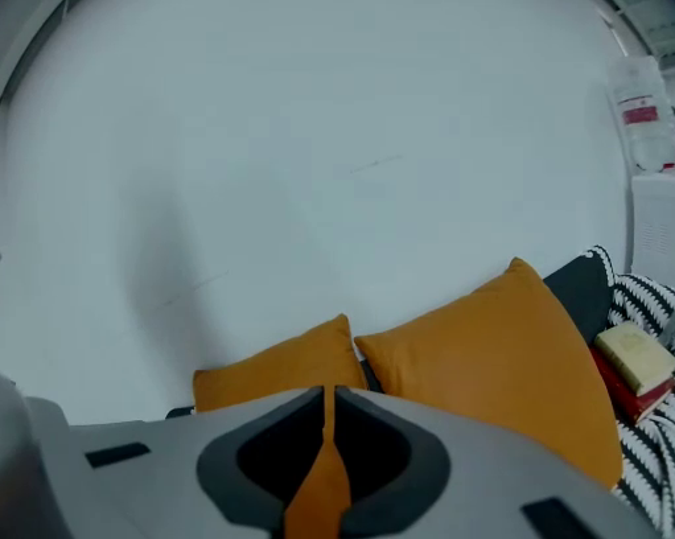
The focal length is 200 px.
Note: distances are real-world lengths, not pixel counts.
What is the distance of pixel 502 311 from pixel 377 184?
0.303 meters

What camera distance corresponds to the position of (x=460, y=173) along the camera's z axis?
341 millimetres

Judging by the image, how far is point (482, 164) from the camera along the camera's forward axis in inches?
13.30

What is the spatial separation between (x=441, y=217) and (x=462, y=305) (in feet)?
0.553

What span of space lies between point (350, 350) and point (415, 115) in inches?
17.87

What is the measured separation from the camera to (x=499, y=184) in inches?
13.60

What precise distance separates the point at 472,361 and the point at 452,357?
0.031 metres

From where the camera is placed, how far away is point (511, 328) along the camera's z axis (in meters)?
0.249

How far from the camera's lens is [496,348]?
24.1 centimetres

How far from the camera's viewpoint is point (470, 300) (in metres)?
0.311

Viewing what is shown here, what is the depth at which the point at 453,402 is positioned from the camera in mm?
224

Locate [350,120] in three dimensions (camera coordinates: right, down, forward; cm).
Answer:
(2.4, -26.7, 31.9)

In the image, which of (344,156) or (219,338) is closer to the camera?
(344,156)

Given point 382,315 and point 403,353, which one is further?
point 382,315

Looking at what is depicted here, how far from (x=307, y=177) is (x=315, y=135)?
0.259ft

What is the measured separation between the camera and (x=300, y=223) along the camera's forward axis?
34.9cm

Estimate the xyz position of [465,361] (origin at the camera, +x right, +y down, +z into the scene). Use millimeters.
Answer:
(189, 130, 245)

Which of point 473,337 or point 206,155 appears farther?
point 206,155

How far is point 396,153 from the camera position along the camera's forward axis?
0.333m

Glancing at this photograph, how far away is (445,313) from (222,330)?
1.445ft

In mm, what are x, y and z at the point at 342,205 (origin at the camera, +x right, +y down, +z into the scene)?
(9, -113, 347)

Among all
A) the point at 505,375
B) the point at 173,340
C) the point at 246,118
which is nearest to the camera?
the point at 505,375

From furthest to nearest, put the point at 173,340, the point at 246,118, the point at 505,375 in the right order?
the point at 173,340
the point at 246,118
the point at 505,375
